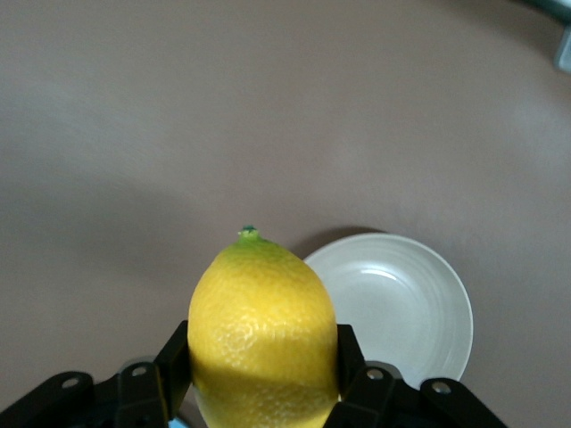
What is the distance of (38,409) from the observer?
0.302ft

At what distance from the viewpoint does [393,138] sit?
0.323 metres

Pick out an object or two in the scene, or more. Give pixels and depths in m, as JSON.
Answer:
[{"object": "cream plate", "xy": [401, 302], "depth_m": 0.332}, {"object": "lemon", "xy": [264, 330], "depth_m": 0.122}]

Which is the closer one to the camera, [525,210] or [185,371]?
[185,371]

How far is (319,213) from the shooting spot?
1.062 ft

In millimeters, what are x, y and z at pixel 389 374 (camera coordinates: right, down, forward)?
(33, 51, 111)

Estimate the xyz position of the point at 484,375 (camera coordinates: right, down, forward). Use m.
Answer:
(0.207, 0.167, 0.361)

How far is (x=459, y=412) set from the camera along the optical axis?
0.094m

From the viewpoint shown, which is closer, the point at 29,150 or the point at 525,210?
the point at 29,150

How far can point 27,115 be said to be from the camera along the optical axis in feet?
0.946

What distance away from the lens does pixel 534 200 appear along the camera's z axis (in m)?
0.345

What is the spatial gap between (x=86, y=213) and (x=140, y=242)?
0.052 metres

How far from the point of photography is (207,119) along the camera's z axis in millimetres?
304

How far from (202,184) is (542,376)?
1.336 ft

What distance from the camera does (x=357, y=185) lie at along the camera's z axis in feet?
1.064

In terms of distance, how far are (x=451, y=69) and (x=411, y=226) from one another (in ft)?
0.498

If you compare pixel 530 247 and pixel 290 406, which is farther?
pixel 530 247

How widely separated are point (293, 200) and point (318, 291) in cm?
18.4
